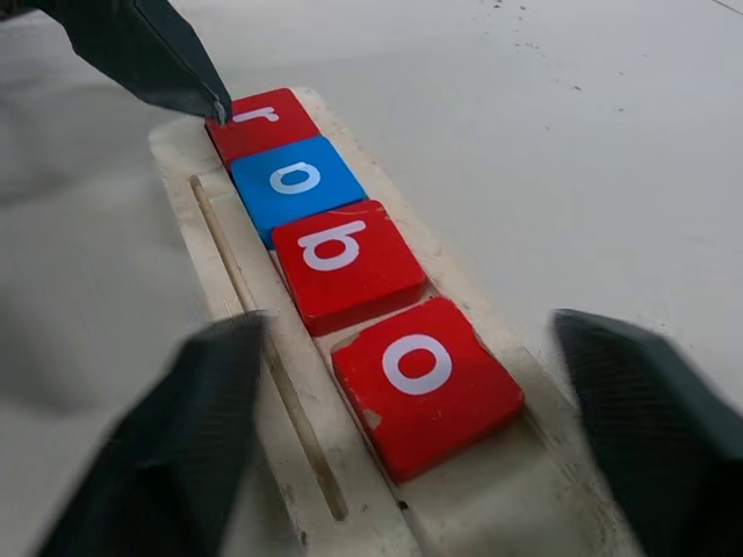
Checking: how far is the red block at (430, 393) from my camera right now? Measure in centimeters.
Along the camera's viewing axis, the red block at (430, 393) is 9.0 cm out.
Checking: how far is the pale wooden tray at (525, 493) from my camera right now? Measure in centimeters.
Along the camera's viewing axis, the pale wooden tray at (525, 493) is 8.4 cm out.
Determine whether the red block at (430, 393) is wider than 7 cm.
no
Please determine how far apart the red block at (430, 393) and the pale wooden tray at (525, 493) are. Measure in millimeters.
A straight line from the red block at (430, 393) to the pale wooden tray at (525, 493) would be 25 mm long.
